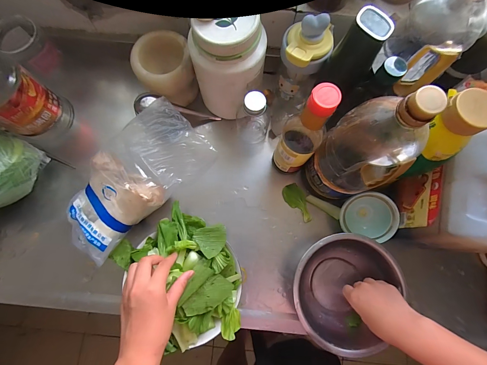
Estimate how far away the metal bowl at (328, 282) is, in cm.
43.0
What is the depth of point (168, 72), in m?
0.445
